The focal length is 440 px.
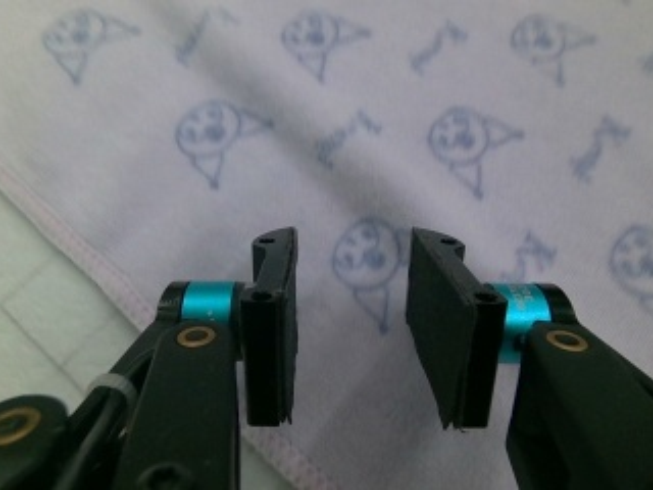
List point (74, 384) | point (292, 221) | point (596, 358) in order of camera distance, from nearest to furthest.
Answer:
point (596, 358) < point (74, 384) < point (292, 221)

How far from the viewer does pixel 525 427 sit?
0.072 m

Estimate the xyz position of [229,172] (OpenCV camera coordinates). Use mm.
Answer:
(-28, -21, 127)

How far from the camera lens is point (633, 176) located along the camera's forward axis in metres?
0.137

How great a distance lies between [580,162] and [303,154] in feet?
0.278

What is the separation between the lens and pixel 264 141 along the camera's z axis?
0.132m

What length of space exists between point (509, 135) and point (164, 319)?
0.115 m

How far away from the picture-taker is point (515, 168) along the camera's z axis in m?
0.135

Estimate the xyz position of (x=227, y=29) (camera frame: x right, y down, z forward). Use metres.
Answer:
(-0.034, -0.073, 0.149)

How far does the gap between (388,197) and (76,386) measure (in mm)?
93

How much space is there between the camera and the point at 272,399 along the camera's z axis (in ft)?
0.241

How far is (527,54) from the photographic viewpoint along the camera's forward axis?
0.504 feet

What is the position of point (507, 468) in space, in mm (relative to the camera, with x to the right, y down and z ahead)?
(40, 49, 98)

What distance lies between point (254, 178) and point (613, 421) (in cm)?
9.9

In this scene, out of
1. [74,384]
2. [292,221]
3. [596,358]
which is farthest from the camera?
[292,221]

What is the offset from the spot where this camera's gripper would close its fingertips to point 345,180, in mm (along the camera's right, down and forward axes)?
(0, -26, 15)

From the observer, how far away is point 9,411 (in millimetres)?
55

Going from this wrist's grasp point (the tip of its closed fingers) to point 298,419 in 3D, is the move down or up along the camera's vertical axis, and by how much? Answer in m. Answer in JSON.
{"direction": "down", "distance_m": 0.033}

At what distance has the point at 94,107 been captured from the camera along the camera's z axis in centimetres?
13.3

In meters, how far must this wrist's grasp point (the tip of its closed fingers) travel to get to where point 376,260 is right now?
0.010

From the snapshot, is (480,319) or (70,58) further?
(70,58)

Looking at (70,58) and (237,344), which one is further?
(70,58)

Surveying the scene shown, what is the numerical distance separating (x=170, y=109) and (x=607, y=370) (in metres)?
0.127

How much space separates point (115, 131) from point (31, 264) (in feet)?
0.147

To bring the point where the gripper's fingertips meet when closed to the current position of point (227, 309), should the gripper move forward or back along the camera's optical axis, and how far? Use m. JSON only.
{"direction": "back", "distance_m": 0.036}

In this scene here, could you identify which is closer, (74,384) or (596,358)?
(596,358)

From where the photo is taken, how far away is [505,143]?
138 mm
